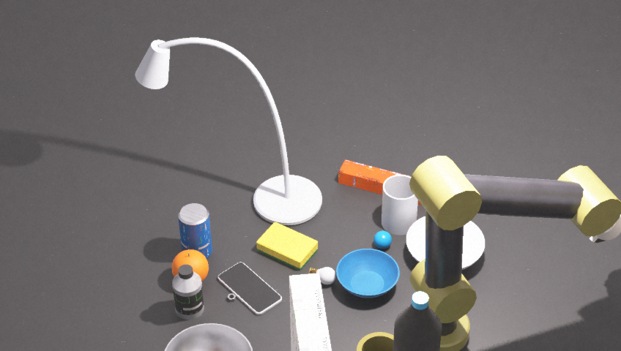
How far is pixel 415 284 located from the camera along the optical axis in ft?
8.489

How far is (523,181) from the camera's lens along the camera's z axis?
2438mm

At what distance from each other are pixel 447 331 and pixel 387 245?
289 mm

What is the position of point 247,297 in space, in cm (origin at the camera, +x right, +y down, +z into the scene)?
(-13.4, 26.0, 274.6)

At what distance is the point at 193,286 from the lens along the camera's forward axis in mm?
2659

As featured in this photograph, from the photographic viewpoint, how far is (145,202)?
2.969m

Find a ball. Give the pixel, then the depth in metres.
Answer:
[382,240], 2.832 metres

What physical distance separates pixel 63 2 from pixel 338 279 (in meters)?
1.290

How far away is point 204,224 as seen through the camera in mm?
2766

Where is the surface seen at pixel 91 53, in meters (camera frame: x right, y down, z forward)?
(-0.571, -0.318, 3.374)

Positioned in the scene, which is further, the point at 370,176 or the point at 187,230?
the point at 370,176

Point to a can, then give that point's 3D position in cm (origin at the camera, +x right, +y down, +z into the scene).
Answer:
(195,229), at (-24.6, 11.5, 276.0)

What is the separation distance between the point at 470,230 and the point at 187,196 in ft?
2.146

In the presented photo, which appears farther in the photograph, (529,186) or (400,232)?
(400,232)

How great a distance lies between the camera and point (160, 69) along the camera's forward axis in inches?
107.07

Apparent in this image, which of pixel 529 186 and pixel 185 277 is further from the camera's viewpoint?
pixel 185 277

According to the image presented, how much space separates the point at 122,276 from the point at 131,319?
126mm

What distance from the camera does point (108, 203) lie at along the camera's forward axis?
296.8 centimetres

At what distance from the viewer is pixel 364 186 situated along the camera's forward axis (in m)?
2.987
